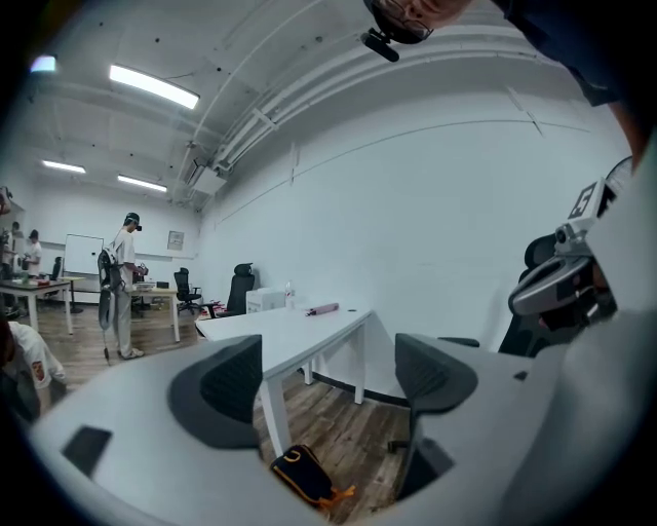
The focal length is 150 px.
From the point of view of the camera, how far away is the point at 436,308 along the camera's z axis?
829mm

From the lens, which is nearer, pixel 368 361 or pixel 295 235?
pixel 368 361

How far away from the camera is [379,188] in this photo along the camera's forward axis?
3.593 feet

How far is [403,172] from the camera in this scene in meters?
0.994

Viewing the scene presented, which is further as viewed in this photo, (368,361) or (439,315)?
(368,361)

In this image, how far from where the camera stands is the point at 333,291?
1247mm

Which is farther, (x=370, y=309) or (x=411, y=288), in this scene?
(x=370, y=309)

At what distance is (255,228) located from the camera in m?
2.000

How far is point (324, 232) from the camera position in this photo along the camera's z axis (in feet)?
4.397

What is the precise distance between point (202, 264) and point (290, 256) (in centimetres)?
349.2

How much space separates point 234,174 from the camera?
2.774 m

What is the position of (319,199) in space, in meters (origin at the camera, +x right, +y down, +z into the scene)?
(-0.094, -0.582, 1.403)

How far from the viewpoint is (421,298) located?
2.910 ft

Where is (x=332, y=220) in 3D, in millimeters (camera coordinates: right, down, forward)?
(20, -354, 1309)

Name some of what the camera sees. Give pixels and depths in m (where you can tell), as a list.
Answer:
- table (298, 329): 0.651 m
- backpack (303, 476)

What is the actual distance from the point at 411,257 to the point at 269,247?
150.5cm

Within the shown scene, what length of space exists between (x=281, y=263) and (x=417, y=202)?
137.1 centimetres

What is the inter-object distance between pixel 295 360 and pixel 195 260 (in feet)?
17.558
